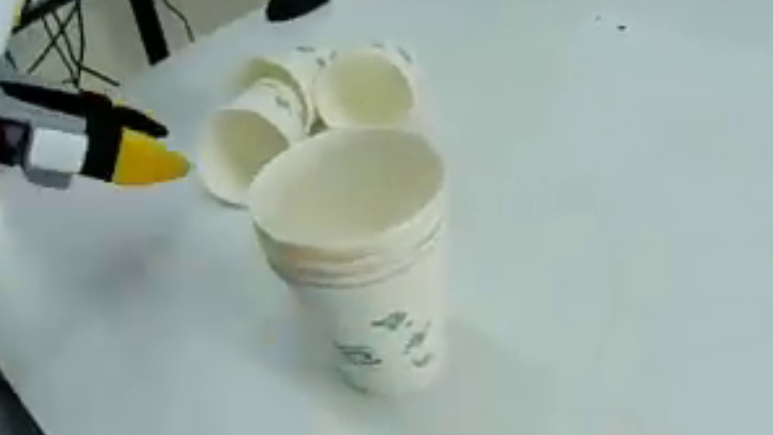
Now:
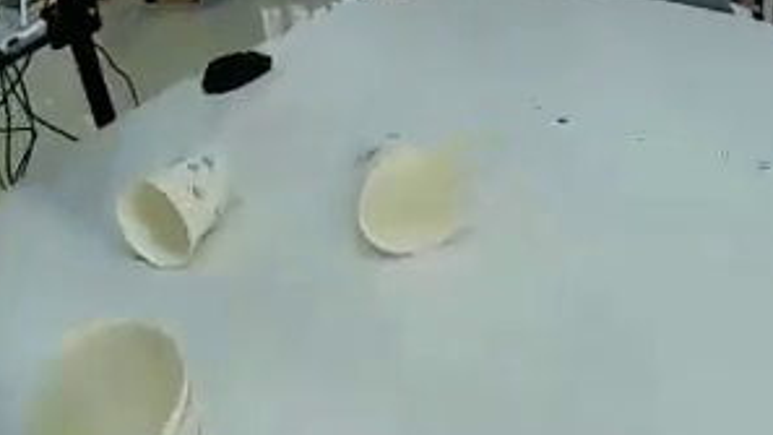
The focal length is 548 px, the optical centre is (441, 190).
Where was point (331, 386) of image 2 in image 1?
[477, 227]
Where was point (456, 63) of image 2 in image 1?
out of view
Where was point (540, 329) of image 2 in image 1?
[646, 175]
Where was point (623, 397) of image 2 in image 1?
[728, 221]
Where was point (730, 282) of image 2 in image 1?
out of view
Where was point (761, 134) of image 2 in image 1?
out of view
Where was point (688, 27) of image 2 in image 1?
out of view
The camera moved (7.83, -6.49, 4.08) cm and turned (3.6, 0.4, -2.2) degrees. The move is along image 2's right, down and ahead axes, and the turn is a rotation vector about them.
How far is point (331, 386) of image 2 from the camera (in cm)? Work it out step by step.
Match in image 1: (477, 227)
Lens distortion: too large to triangulate
Depth ≈ 28.4 cm
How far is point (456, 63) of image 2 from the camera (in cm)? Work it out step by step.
Match in image 1: out of view, so can't triangulate
Depth ≈ 67.3 cm
